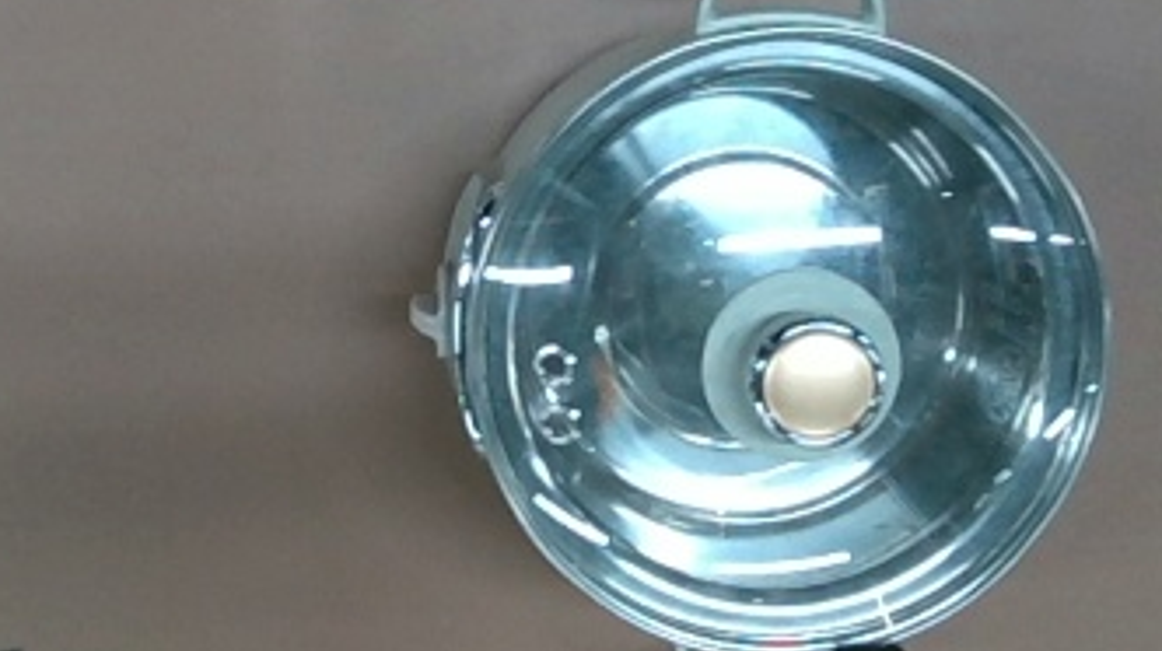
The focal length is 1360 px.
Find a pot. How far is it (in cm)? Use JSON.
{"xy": [768, 309], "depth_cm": 46.8}
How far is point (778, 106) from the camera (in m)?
0.569
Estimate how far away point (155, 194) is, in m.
0.633
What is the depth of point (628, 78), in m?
0.501
